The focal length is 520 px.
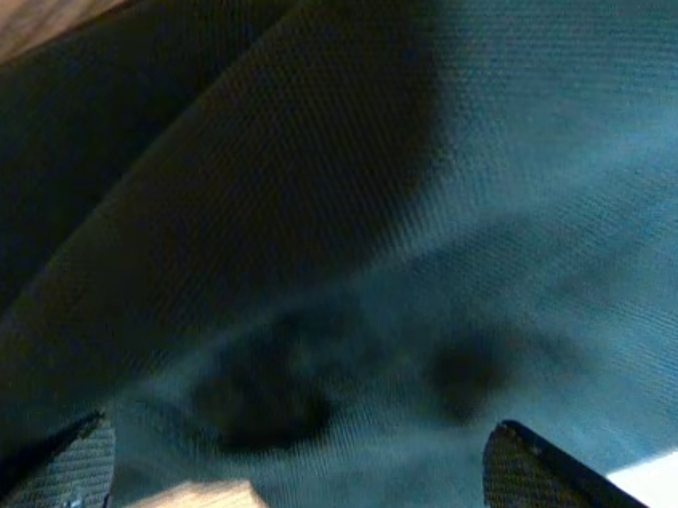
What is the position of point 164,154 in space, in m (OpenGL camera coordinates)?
(-0.031, 0.018, -0.090)

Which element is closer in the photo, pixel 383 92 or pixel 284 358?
pixel 383 92

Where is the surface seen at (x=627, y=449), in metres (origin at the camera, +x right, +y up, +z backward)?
(0.080, -0.054, -0.149)

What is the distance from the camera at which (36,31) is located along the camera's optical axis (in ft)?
0.35

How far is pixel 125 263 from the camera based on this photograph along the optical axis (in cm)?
8.9

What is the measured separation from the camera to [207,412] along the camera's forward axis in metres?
0.14

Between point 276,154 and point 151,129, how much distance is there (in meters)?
0.04

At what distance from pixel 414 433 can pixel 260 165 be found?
0.09 metres

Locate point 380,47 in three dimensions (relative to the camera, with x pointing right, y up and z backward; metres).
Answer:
(0.006, 0.033, -0.083)

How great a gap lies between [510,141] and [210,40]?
0.06m

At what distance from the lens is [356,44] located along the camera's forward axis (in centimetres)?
8.3

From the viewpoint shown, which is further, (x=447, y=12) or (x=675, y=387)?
(x=675, y=387)

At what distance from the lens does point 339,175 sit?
8.9cm

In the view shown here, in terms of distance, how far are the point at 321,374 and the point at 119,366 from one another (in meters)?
0.06

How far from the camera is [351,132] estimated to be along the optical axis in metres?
0.09

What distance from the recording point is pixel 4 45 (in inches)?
4.17

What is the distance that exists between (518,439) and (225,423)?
83mm

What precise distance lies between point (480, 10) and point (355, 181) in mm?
33

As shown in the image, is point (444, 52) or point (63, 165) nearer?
point (444, 52)

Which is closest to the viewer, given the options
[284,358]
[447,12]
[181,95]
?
[447,12]

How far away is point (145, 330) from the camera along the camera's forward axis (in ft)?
0.30

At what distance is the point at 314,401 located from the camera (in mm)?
142

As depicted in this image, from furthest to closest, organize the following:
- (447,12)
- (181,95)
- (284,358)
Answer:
(284,358), (181,95), (447,12)
